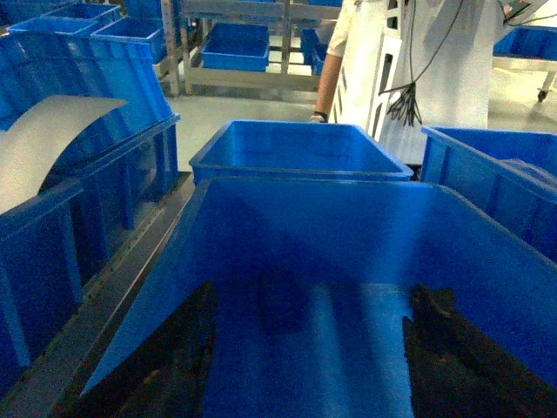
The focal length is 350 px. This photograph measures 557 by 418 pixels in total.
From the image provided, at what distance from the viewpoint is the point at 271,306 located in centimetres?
40.5

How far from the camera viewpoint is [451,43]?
1045mm

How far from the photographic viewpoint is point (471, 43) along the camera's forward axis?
1.048 metres

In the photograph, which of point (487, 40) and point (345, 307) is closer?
point (345, 307)

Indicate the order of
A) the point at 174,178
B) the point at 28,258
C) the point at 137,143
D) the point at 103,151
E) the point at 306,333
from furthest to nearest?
the point at 174,178 → the point at 137,143 → the point at 103,151 → the point at 306,333 → the point at 28,258

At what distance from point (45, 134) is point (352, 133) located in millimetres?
652

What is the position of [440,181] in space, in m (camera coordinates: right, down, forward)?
(0.352, -0.082, 0.804)

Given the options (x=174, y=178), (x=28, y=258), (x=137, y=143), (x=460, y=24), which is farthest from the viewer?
(x=460, y=24)

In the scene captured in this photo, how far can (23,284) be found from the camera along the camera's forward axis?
343 millimetres

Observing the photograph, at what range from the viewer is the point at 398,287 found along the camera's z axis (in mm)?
513

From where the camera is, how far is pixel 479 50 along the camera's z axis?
105.9 centimetres

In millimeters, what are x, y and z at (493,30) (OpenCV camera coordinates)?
(615, -558, 1040)

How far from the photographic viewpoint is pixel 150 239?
594 mm

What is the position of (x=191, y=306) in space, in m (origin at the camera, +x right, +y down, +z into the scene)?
(-0.023, 0.022, 0.085)

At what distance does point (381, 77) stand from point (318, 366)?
39.43 inches

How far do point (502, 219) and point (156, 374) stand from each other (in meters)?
0.637

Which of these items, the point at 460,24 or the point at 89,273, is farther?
the point at 460,24

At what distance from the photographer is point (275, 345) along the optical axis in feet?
1.346

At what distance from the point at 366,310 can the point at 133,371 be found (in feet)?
1.430

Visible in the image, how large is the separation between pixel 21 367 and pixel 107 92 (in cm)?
40.8

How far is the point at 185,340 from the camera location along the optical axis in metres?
0.075

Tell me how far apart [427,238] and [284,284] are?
0.207 meters
